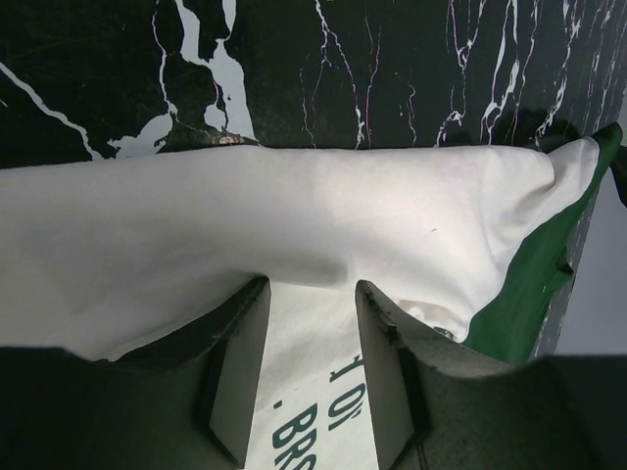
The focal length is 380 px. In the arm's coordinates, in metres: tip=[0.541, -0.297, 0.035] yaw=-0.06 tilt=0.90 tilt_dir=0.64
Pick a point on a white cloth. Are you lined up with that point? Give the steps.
White cloth: at (295, 206)
Where the gripper would land if it went straight down: (288, 277)
Gap right in the image ≈ 0.002 m
Gap up in the image ≈ 0.031 m
Image right, in the arm's axes = (cos(yaw), sin(yaw)) = (cos(-0.06), sin(-0.06)) = (0.998, -0.060)
Image up, in the arm's axes = (-sin(yaw), cos(yaw)) = (0.060, 0.998)
Move = gap right × image right + gap up × image up = 0.002 × (0.998, -0.060) + 0.031 × (0.060, 0.998) = (0.004, 0.031) m
Target = tip + move = (0.541, -0.297) + (0.004, 0.031) = (0.545, -0.266) m
Length of the move = √(0.004² + 0.031²) = 0.031 m
Lined up (within 0.02 m)? 0.031 ≥ 0.02, so no
